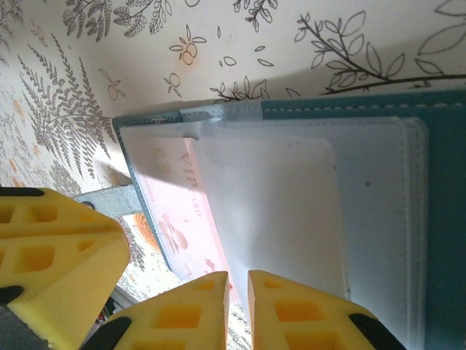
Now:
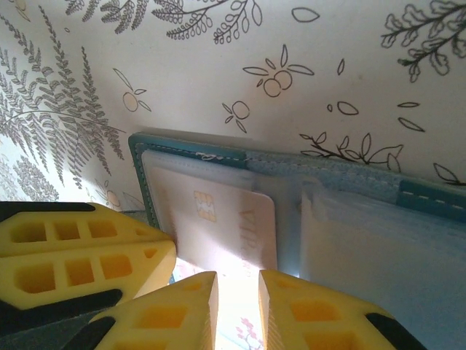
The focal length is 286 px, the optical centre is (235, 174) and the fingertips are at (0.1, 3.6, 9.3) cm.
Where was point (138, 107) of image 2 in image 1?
[118, 95]
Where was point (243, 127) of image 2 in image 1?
[178, 92]
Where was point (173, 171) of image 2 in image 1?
[139, 137]
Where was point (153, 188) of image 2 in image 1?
[130, 156]
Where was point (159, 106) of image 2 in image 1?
[129, 91]
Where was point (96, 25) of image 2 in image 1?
[85, 38]
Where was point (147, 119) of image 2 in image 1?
[124, 103]
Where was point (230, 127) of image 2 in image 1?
[171, 95]
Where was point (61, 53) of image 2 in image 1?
[68, 66]
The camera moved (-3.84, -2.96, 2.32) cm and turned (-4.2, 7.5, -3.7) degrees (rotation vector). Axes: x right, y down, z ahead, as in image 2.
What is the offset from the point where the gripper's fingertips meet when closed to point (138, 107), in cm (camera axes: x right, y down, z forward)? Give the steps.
In image 1: (118, 95)
Lens distortion: small
Corrected for the turn = (118, 95) rotated by (4.2, -7.5, 3.7) degrees = (75, 56)
Shift in x = 75 - 138 = -63 px
Pixels from centre = 75 - 235 = -160 px
Depth = (focal length · move right - pixels from centre · move ahead) / shift = (286 · (-3.84) - (-160) · 2.32) / (-63) = (-1098.24 - (-371.2)) / (-63) = -727.04 / (-63) = 11.5 cm
Right of the camera = (x - centre x) · depth / focal length = (138 - 235) · 11.5 / 286 = -3.9 cm
Down from the camera = (y - centre y) · depth / focal length = (107 - 174) · 11.5 / 286 = -2.7 cm
From the fingertips = (right, down, depth) - fingertips = (-3.9, -2.7, 11.5) - (0.1, 3.6, 9.3) = (-4.0, -6.3, 2.2) cm
Would closing now pinch that exact spot? no
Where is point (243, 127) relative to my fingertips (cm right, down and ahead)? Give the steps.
In image 1: (178, 92)
Lens distortion: small
Corrected for the turn = (178, 92) rotated by (4.2, -7.5, 3.7) degrees = (142, 60)
Shift in x = 142 - 243 = -101 px
Pixels from centre = 142 - 235 = -93 px
Depth = (focal length · move right - pixels from centre · move ahead) / shift = (286 · (-3.84) - (-93) · 2.32) / (-101) = (-1098.24 - (-215.76)) / (-101) = -882.48 / (-101) = 8.7 cm
Right of the camera = (x - centre x) · depth / focal length = (243 - 235) · 8.7 / 286 = 0.2 cm
Down from the camera = (y - centre y) · depth / focal length = (127 - 174) · 8.7 / 286 = -1.4 cm
From the fingertips = (right, down, depth) - fingertips = (0.2, -1.4, 8.7) - (0.1, 3.6, 9.3) = (0.1, -5.0, -0.6) cm
Would closing now pinch that exact spot? no
